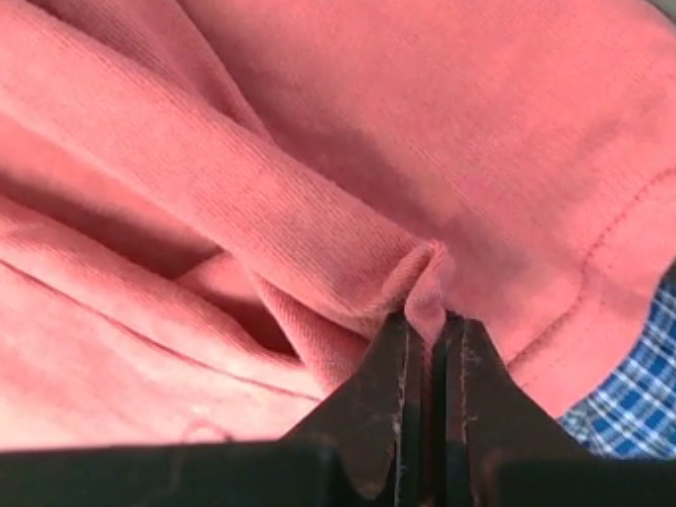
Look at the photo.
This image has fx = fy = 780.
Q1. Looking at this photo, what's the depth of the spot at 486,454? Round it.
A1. 8 cm

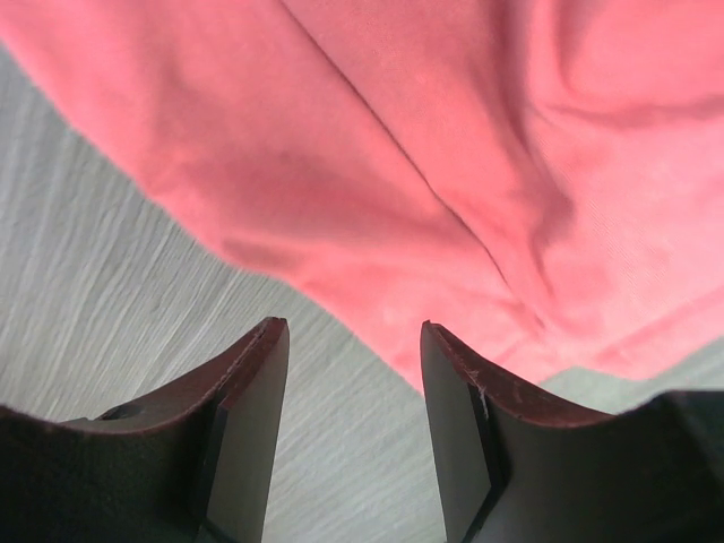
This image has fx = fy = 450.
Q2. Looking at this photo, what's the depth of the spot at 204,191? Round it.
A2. 18 cm

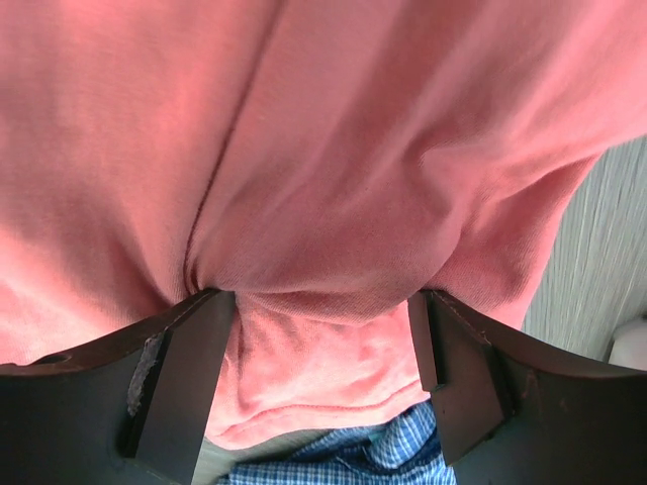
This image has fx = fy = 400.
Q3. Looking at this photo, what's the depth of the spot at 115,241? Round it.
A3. 12 cm

